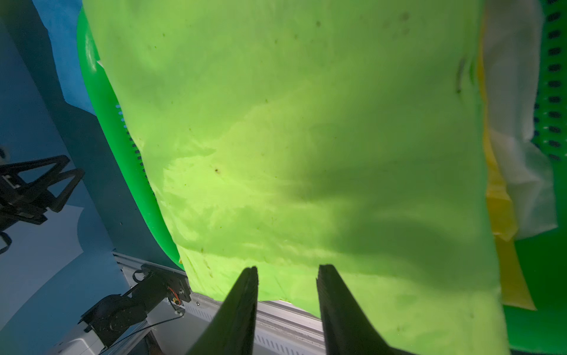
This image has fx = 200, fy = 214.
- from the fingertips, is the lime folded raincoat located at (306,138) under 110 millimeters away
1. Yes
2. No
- 1.
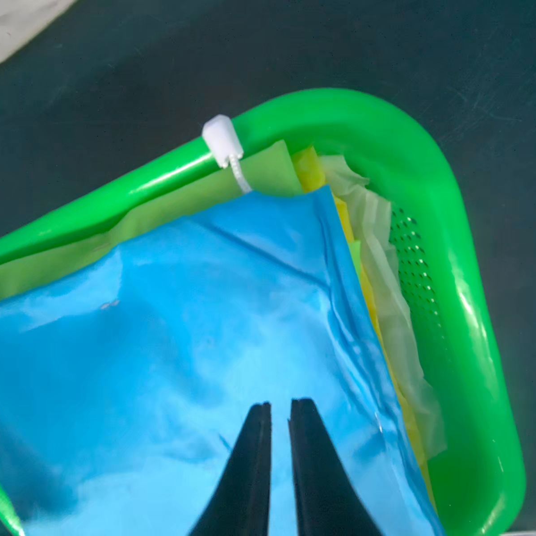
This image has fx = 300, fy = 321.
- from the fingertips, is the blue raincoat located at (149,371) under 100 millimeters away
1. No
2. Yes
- 2.
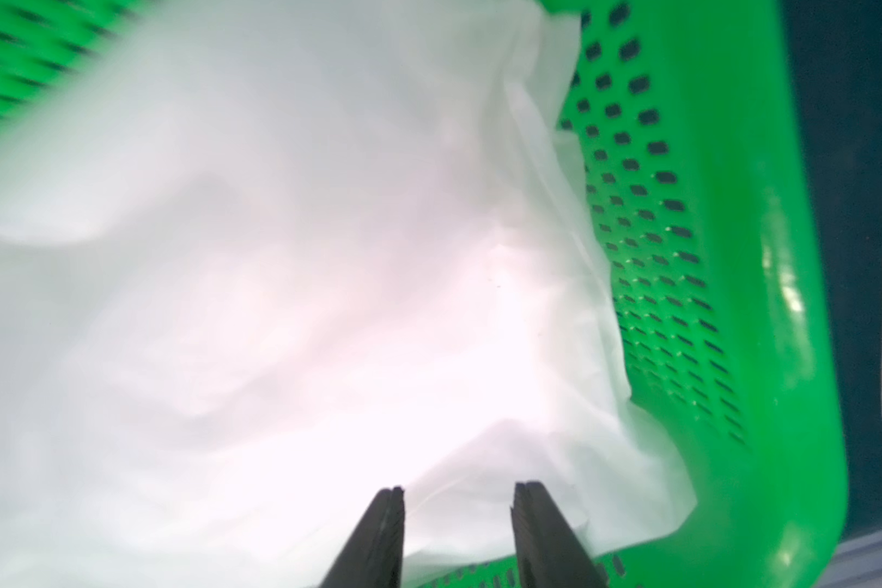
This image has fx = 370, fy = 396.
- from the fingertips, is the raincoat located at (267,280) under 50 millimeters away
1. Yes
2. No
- 2.
